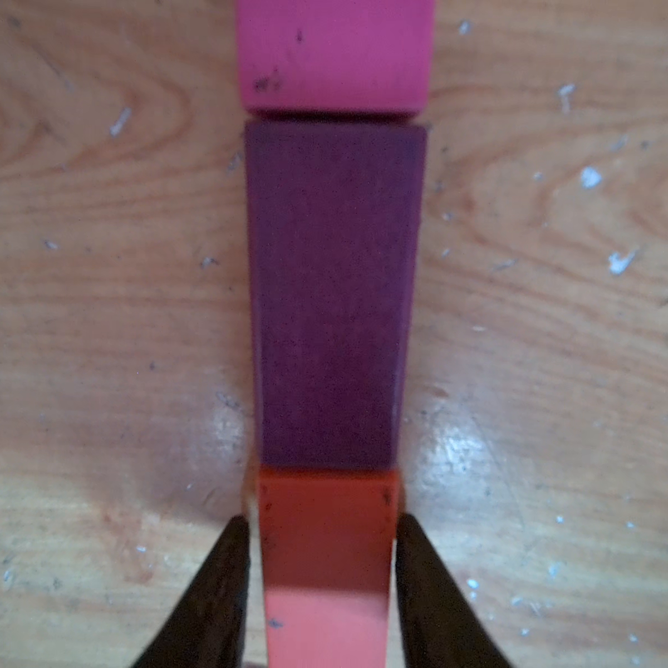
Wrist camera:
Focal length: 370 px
Of the magenta block located at x=333, y=52 and the red block located at x=323, y=555, the one the claw is nearest to is the red block.
